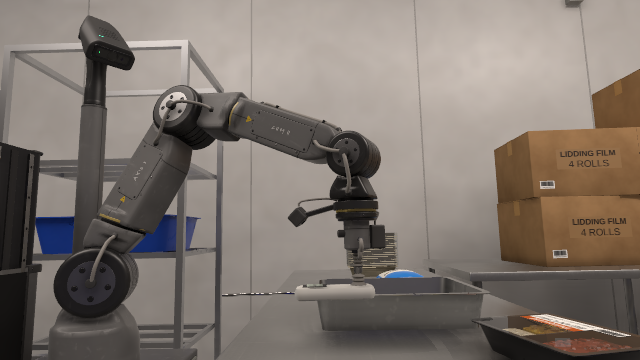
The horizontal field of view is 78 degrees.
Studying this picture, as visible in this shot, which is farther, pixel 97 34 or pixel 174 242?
pixel 174 242

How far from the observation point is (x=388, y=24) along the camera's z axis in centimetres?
284.5

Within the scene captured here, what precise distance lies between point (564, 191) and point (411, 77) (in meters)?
1.411

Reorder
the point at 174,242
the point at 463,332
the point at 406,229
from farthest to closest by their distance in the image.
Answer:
the point at 406,229, the point at 174,242, the point at 463,332

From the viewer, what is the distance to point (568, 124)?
2.724 meters

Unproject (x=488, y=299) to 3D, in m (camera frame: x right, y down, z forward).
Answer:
(0.433, 0.307, 1.014)

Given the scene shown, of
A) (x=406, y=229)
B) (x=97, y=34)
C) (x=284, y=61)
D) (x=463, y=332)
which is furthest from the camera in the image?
(x=284, y=61)

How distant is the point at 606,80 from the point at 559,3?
2.114ft

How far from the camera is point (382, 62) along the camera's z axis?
9.212 ft

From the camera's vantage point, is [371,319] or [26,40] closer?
[371,319]

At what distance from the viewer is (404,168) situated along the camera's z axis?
8.870ft

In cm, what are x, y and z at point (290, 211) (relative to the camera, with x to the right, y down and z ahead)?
(-20.0, 21.4, 267.9)

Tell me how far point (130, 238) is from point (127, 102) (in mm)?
2436

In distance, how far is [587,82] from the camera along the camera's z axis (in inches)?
108.71

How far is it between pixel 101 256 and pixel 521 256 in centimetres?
175.2

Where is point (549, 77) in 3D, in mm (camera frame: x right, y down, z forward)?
(1610, -719, 2771)

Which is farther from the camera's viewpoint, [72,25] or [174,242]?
[72,25]

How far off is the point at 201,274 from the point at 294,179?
2.908ft

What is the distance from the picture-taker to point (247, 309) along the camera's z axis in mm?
2598

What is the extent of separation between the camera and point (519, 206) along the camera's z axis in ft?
5.998

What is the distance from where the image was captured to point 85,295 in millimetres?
647

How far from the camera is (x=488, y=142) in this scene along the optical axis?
2.717 metres

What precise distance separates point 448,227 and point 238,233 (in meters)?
1.411
